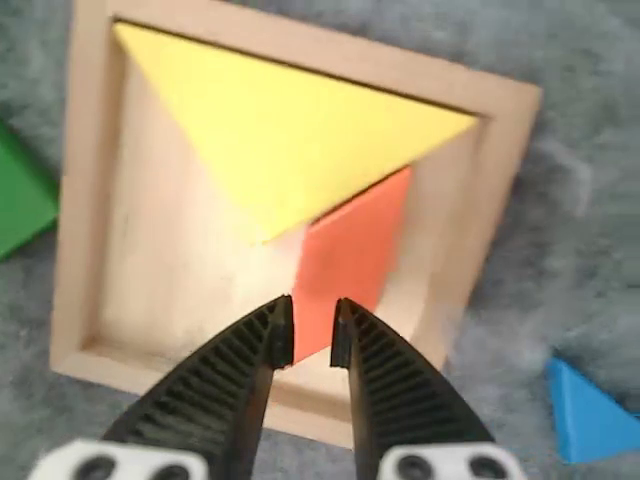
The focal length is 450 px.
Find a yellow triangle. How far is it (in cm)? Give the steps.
Position in the image: (292, 140)
Endpoints: (255, 221), (295, 68)
Apparent span = √((295 - 255)² + (221 - 68)²) = 158 px
Real span ≈ 4.3 cm
Depth = focal length × real span / apparent span = 450 × 4.3 / 158 = 12.2 cm
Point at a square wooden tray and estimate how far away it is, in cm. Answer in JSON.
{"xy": [145, 272], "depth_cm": 14.4}
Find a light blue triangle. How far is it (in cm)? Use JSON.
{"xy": [596, 429], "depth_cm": 14.3}
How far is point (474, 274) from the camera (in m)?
0.131
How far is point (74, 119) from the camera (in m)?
0.125
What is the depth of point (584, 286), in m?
0.140
